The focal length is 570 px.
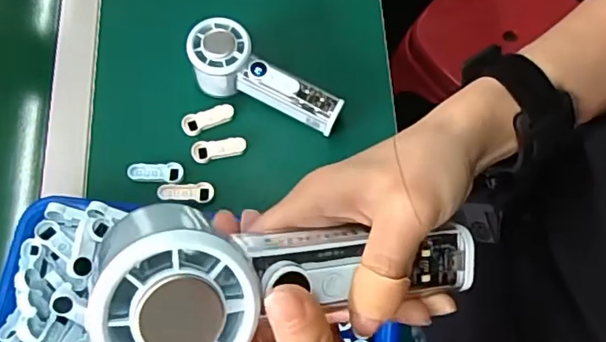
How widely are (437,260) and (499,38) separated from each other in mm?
816

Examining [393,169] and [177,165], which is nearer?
[393,169]

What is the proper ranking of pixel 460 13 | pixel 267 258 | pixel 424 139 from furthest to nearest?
pixel 460 13, pixel 424 139, pixel 267 258

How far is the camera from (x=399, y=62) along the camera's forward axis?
102.2 cm

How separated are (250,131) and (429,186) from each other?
345 mm

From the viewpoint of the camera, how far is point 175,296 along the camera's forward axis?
7.88 inches

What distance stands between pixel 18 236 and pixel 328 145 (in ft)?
0.94

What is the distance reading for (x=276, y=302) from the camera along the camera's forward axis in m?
0.20

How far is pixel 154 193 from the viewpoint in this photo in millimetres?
530

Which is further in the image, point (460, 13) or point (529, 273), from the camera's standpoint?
point (460, 13)

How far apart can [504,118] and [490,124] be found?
1.1cm

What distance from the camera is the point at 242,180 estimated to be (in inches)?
21.28

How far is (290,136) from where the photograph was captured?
21.78 inches

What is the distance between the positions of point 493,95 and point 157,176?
0.35 m

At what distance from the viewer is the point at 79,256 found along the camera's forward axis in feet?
1.56

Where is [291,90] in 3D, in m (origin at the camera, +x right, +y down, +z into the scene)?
(-0.011, -0.074, 0.529)

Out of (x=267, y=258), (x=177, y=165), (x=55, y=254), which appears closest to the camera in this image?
(x=267, y=258)

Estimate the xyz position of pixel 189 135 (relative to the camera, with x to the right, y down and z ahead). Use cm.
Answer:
(-11.0, -3.4, 55.4)

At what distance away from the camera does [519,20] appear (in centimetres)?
96.9

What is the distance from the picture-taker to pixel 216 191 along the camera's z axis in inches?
21.04

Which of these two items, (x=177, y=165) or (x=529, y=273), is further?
(x=177, y=165)

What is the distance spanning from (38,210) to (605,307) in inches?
17.39

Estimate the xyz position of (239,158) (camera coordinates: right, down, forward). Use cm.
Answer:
(-6.0, -1.2, 54.6)
